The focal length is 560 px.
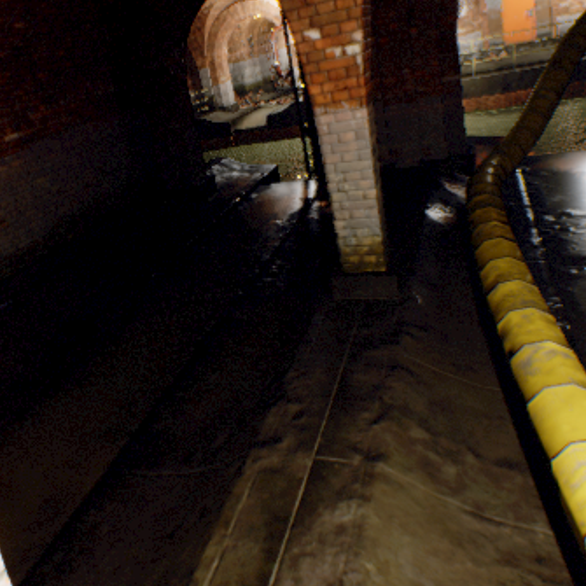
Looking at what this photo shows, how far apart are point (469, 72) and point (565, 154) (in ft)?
40.4

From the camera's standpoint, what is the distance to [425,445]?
3.96 m

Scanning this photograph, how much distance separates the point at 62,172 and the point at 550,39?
1986 centimetres

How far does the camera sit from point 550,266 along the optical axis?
6519 millimetres

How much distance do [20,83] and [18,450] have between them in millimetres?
5081

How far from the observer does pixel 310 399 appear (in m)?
4.30

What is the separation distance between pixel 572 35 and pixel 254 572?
32.3 feet

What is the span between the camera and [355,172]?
5175mm

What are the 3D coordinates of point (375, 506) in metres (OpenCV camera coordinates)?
(0.41, 1.15, 3.38)

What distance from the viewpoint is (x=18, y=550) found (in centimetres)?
395

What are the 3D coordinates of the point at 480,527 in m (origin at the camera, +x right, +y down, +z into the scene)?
(0.98, 1.27, 3.52)

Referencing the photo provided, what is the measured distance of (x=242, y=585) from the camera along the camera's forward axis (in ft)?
9.84

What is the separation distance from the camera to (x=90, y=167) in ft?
29.0

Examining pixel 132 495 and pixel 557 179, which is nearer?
pixel 132 495

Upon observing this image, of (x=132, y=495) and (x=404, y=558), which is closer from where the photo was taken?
(x=404, y=558)

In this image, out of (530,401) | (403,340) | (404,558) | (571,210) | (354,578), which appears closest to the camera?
(354,578)

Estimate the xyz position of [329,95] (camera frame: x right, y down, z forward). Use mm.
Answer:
(294, -1762, 4877)

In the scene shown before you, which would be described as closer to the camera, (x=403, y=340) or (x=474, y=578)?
(x=474, y=578)

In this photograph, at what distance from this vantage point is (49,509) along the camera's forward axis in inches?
168

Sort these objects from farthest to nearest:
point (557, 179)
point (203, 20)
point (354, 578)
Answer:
point (203, 20) > point (557, 179) > point (354, 578)

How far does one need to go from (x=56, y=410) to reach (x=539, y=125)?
320 inches

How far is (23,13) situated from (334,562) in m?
7.25

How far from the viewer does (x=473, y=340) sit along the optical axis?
17.2ft
